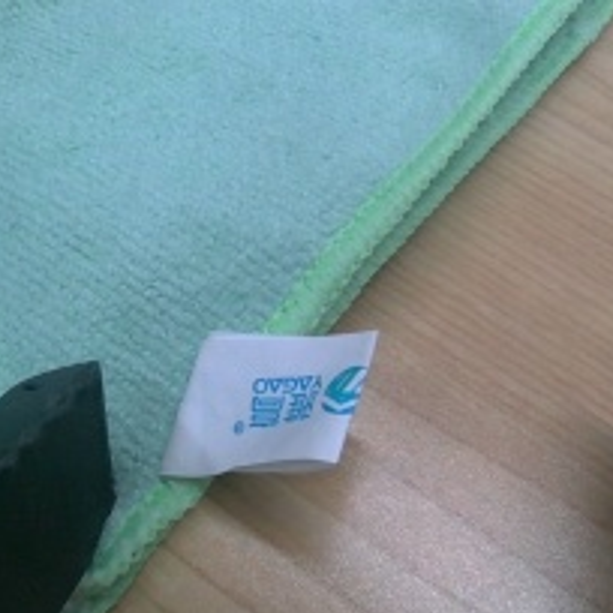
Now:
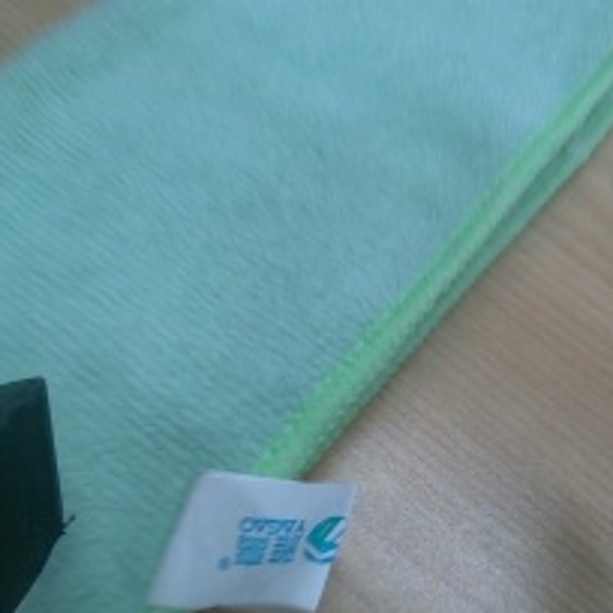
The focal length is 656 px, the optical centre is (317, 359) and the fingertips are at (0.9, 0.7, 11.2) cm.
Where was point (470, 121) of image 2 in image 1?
[470, 1]
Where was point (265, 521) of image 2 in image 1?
[280, 380]
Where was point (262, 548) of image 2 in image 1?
[278, 407]
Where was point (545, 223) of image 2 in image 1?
[557, 102]
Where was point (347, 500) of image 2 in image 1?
[366, 349]
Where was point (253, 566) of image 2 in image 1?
[270, 426]
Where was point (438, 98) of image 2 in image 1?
out of view
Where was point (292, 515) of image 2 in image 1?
[308, 371]
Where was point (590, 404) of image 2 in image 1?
out of view
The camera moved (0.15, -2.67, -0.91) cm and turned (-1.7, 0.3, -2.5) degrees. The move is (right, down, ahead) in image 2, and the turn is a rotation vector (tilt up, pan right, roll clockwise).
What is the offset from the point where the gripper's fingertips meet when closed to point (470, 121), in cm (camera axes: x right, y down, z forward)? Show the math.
Match in image 1: (470, 1)
Lens distortion: small
Without the rotation = (470, 1) rotated by (1.7, -0.3, 2.5) degrees = (485, -17)
Shift in y = -17 - 121 = -138 px
Pixels from centre = -17 - 359 = -376 px
Depth = (focal length * move down - pixels from centre * move ahead) / shift = (656 * (-2.67) - (-376) * (-0.91)) / (-138) = (-1751.52 - 342.16) / (-138) = -2093.68 / (-138) = 15.2 cm
Right of the camera = (x - centre x) * depth / focal length = (470 - 317) * 15.2 / 656 = 3.5 cm
Down from the camera = (y - centre y) * depth / focal length = (121 - 359) * 15.2 / 656 = -5.5 cm
From the fingertips = (right, down, depth) - fingertips = (3.5, -5.5, 15.2) - (0.9, 0.7, 11.2) = (2.6, -6.2, 4.0) cm
Between the fingers? no
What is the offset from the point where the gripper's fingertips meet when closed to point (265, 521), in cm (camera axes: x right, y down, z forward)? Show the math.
Match in image 1: (280, 380)
Lens distortion: small
Without the rotation = (280, 380) rotated by (1.7, -0.3, 2.5) degrees = (276, 359)
Shift in y = 359 - 521 = -162 px
Pixels from centre = 359 - 359 = 0 px
Depth = (focal length * move down - pixels from centre * move ahead) / shift = (656 * (-2.67) - 0 * (-0.91)) / (-162) = (-1751.52 - 0) / (-162) = -1751.52 / (-162) = 10.8 cm
Right of the camera = (x - centre x) * depth / focal length = (265 - 317) * 10.8 / 656 = -0.9 cm
Down from the camera = (y - centre y) * depth / focal length = (521 - 359) * 10.8 / 656 = 2.7 cm
From the fingertips = (right, down, depth) - fingertips = (-0.9, 2.7, 10.8) - (0.9, 0.7, 11.2) = (-1.8, 2.0, -0.4) cm
Between the fingers? maybe
